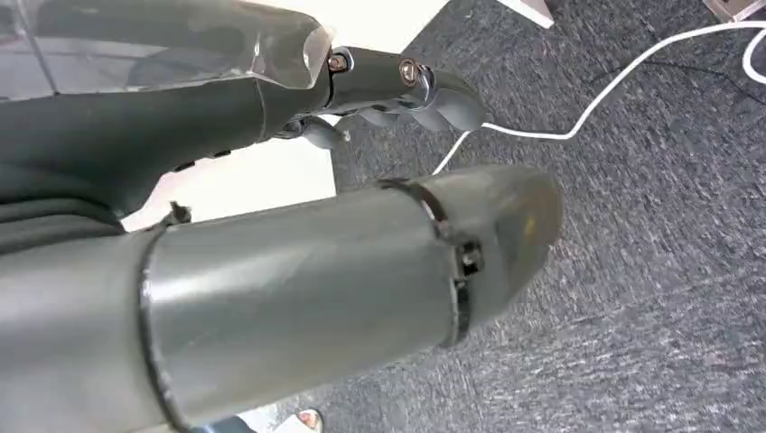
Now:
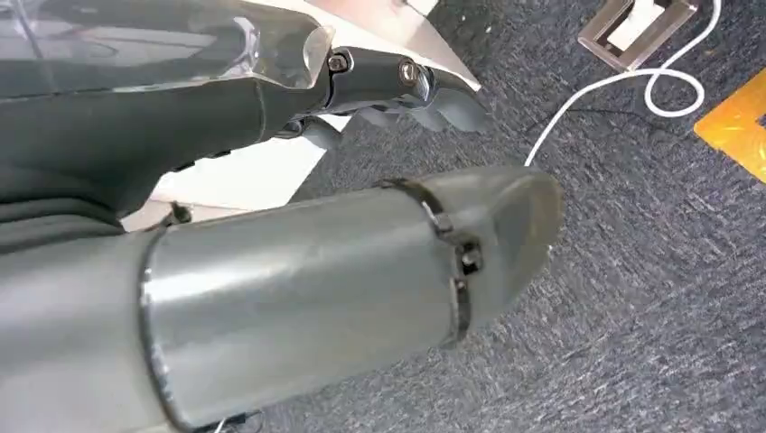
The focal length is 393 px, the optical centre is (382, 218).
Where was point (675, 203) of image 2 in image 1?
[740, 185]
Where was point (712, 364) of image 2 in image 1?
[727, 358]
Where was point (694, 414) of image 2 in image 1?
[692, 400]
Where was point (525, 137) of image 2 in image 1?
[589, 87]
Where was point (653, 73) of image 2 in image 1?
[763, 27]
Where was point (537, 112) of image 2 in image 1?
[609, 60]
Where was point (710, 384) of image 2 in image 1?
[719, 376]
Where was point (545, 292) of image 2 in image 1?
[570, 255]
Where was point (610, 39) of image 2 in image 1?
out of view
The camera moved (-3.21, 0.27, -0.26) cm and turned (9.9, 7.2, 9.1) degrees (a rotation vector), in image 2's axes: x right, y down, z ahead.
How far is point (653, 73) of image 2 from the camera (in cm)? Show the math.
In image 1: (763, 27)
Lens distortion: small
Without the rotation = (763, 27) rotated by (-9.9, -7.2, -9.1) degrees = (632, 75)
Shift in x = 632 - 653 = -21 px
Pixels from centre = 632 - 382 = 250 px
Depth = (focal length * move right - pixels from centre * move ahead) / shift = (393 * (-3.21) - 250 * (-0.26)) / (-21) = (-1261.53 - (-65)) / (-21) = -1196.53 / (-21) = 57.0 cm
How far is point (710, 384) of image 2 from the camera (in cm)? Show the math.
In image 1: (719, 376)
Lens distortion: small
Without the rotation = (719, 376) rotated by (-9.9, -7.2, -9.1) degrees = (686, 388)
Shift in x = 686 - 710 = -24 px
Pixels from centre = 686 - 382 = 304 px
Depth = (focal length * move right - pixels from centre * move ahead) / shift = (393 * (-3.21) - 304 * (-0.26)) / (-24) = (-1261.53 - (-79.04)) / (-24) = -1182.49 / (-24) = 49.3 cm
